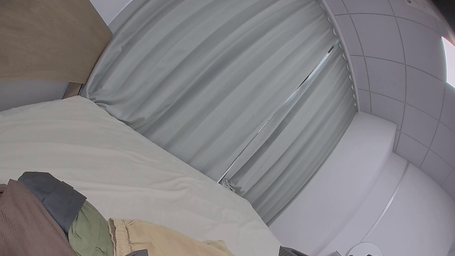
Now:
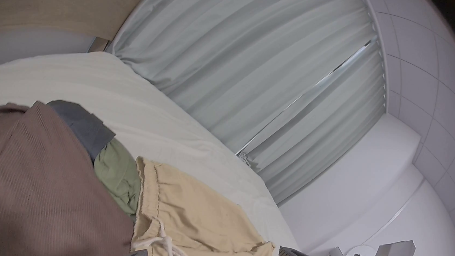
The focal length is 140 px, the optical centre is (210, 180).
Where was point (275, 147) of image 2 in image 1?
[256, 169]
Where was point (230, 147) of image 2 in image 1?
[211, 176]
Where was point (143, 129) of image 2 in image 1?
[115, 182]
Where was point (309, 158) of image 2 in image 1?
[291, 173]
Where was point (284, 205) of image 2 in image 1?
[274, 222]
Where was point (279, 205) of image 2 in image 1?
[269, 223]
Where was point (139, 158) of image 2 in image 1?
[110, 221]
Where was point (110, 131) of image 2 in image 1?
[81, 196]
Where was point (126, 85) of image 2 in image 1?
[99, 132]
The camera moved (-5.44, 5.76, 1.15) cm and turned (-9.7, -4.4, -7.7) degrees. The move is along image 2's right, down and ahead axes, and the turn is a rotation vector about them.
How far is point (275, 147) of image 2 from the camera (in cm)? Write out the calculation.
In image 1: (256, 169)
Lens distortion: too large to triangulate
Depth by eye ≈ 140.5 cm
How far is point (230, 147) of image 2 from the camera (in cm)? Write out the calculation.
In image 1: (211, 176)
Lens distortion: small
With the camera's turn undone = (211, 176) rotated by (9.7, 4.4, 7.7) degrees = (224, 153)
Shift in x = 224 − 230 = -6 px, too small to triangulate
Depth by eye ≈ 137.0 cm
